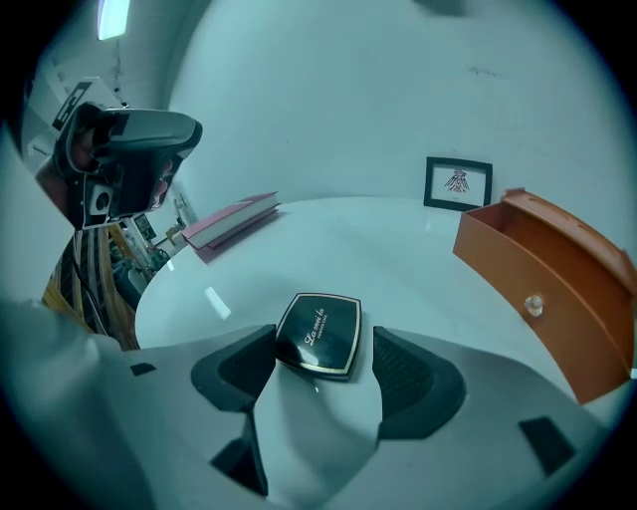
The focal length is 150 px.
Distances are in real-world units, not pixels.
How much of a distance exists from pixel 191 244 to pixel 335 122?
1.576 ft

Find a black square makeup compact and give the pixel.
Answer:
[321, 335]

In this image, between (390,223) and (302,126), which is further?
(302,126)

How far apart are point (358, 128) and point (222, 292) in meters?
0.480

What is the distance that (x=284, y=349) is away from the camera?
0.309 feet

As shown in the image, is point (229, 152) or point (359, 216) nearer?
point (359, 216)

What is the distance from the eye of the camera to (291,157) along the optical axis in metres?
0.497

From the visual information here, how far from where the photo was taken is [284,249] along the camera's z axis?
0.878 feet

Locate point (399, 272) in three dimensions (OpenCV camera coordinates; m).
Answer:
(0.100, 0.021, 0.169)

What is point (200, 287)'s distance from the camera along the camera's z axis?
227mm

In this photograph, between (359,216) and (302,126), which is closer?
(359,216)

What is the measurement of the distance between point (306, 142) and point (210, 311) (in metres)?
0.528

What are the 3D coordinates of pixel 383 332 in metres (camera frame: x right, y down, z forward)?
(0.039, 0.045, 0.078)

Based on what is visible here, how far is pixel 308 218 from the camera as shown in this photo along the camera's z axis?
36.3 cm

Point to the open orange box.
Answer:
(557, 283)

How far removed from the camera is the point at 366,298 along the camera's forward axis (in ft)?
0.498

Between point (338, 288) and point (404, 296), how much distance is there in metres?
0.073

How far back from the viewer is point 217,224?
0.289 metres

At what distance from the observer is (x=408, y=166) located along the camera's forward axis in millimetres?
309
